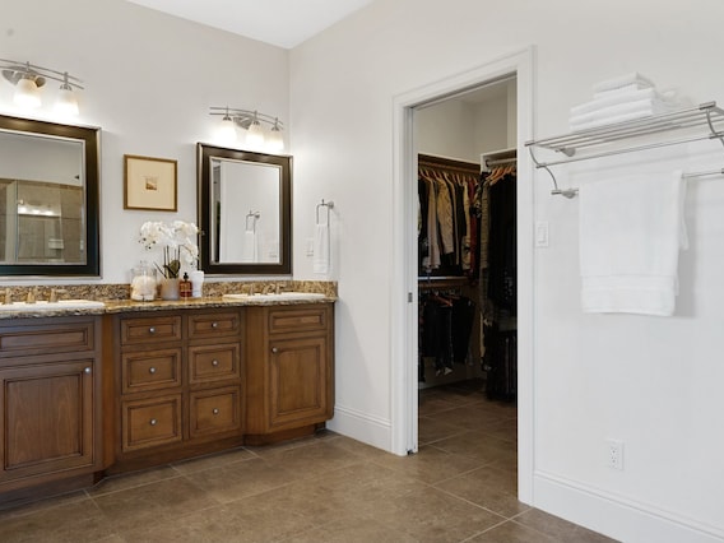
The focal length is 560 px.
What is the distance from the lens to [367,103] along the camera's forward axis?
3.56 m

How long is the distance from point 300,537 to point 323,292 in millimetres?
1837

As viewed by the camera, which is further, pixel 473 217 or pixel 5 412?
pixel 473 217

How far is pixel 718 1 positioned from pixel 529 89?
2.50ft

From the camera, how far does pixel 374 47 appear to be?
138 inches

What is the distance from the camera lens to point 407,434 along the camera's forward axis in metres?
3.34

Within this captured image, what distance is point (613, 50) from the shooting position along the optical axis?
7.68 feet

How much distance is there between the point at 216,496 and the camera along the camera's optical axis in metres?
2.71

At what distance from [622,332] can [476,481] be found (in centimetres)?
114

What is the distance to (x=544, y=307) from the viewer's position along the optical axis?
8.48 feet

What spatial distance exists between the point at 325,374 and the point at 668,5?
2679 mm

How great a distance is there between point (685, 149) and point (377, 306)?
6.15ft

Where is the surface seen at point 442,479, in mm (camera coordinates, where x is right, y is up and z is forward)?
(420, -1086, 2949)

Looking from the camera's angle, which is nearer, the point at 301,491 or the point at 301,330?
the point at 301,491

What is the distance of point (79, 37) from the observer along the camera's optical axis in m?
3.32

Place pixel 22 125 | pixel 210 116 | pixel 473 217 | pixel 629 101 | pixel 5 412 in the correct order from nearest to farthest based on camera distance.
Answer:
pixel 629 101, pixel 5 412, pixel 22 125, pixel 210 116, pixel 473 217

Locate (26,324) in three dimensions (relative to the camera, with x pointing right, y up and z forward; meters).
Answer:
(-1.56, -0.25, 2.57)

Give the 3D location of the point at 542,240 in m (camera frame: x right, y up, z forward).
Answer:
(0.82, 0.14, 2.58)

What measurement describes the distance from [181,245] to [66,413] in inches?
48.9

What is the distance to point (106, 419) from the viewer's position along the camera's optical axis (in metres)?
2.85

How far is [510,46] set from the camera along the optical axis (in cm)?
274

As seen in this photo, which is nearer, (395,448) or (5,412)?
(5,412)

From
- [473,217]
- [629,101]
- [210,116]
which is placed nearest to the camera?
[629,101]
